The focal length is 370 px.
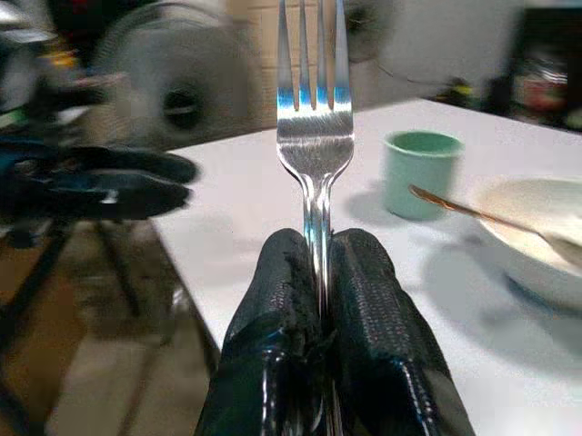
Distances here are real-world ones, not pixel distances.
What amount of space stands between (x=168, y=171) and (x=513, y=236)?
11.52 inches

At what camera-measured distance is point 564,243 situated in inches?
12.15

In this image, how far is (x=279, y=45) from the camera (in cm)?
13.0

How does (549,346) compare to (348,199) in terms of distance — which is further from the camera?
(348,199)

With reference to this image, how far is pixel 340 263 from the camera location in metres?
0.079

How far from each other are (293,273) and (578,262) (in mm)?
325

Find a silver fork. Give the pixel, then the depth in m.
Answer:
(316, 109), 0.116 m

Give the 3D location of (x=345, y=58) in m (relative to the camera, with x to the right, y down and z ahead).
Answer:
(0.018, -0.052, 0.121)

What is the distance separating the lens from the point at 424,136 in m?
0.431

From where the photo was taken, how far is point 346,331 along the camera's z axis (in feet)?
0.203

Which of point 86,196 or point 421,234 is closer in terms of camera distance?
point 86,196

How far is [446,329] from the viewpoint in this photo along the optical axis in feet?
0.910

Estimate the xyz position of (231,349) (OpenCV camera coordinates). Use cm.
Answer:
(-1.0, 2.2, 6.1)

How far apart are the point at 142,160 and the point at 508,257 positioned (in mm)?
265

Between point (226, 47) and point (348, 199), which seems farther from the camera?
point (226, 47)

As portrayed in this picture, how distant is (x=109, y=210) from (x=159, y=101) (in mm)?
803

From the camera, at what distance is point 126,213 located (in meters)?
0.194

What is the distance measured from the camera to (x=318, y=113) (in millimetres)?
116
